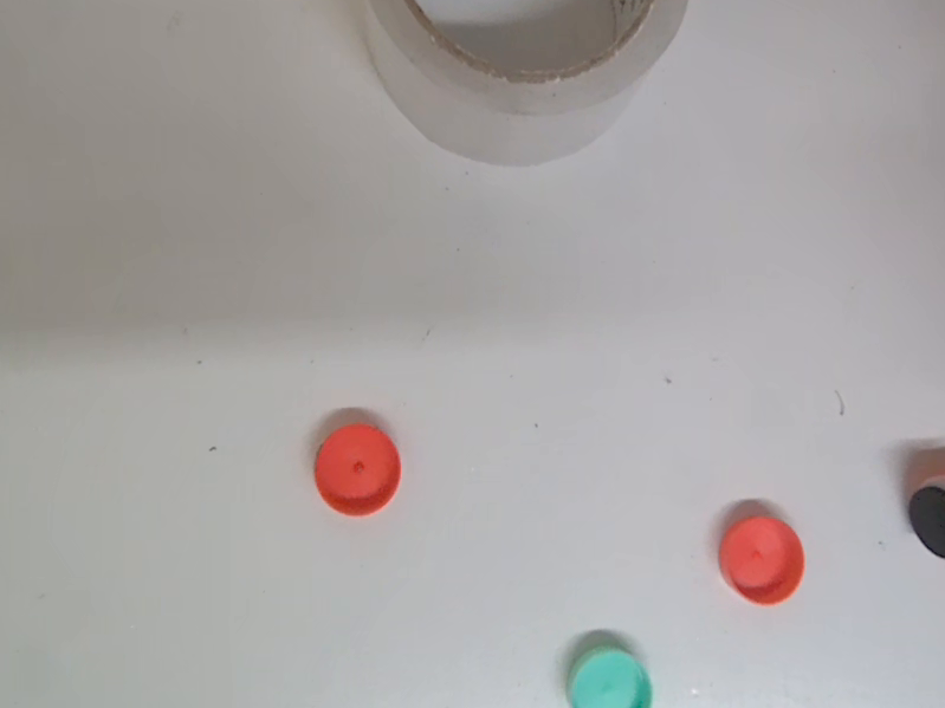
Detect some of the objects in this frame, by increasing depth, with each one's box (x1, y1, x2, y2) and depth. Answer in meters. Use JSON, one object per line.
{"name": "red plastic cap", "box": [315, 423, 402, 517], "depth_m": 0.248}
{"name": "red plastic cap", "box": [719, 514, 805, 605], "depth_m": 0.260}

